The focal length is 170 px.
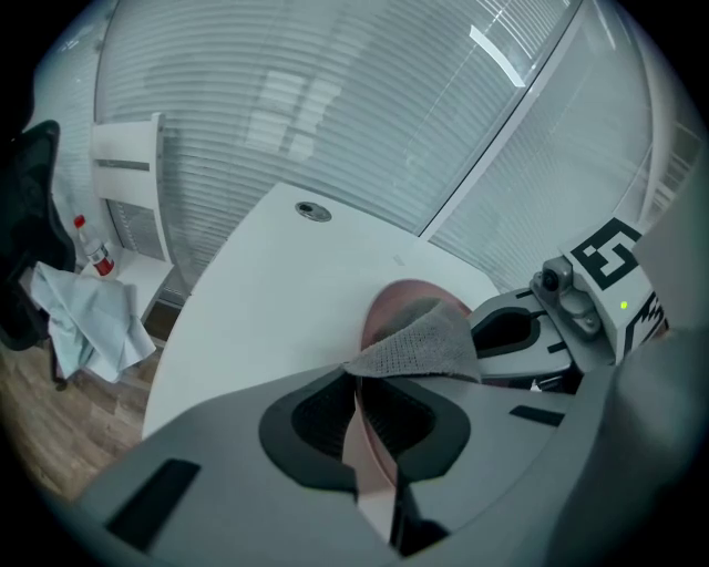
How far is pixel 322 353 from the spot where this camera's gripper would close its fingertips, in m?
0.043

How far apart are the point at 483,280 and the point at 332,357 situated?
1.946ft

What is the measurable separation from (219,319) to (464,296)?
0.418 meters

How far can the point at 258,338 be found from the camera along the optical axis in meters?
0.116

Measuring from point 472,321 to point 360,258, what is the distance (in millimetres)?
168

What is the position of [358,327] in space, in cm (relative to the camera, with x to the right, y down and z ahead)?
(0.3, 4.6, 16.8)

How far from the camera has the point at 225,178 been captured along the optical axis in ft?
0.987

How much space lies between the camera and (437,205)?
396 millimetres

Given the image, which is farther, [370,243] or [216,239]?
[216,239]

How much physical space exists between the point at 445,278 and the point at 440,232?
18.6 cm

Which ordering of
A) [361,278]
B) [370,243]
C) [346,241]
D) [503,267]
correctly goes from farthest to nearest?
[503,267] → [370,243] → [346,241] → [361,278]

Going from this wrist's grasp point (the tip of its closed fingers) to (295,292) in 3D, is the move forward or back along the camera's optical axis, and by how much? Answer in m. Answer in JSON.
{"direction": "forward", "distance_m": 0.049}

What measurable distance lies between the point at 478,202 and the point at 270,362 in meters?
0.569

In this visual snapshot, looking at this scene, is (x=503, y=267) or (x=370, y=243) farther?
(x=503, y=267)

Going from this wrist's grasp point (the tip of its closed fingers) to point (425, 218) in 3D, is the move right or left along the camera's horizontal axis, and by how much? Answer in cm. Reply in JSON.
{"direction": "right", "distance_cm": 18.6}

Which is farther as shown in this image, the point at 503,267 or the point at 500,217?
the point at 503,267

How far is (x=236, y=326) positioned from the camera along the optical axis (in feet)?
0.370

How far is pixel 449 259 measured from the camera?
434 mm

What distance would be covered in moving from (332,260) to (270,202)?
15.2cm

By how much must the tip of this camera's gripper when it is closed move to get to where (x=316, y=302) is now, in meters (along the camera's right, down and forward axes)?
(-0.047, -0.033, 0.054)

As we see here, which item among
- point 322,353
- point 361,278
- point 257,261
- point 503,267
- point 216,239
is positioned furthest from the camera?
point 503,267

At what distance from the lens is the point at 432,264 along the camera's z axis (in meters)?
0.358

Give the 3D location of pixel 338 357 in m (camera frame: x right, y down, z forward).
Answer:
(-0.015, 0.065, 0.138)

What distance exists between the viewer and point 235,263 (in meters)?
0.145

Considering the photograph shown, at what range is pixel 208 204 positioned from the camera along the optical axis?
0.334 metres

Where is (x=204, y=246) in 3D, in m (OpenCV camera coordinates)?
(-0.481, -0.116, 0.421)

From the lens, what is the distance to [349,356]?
5.65 inches
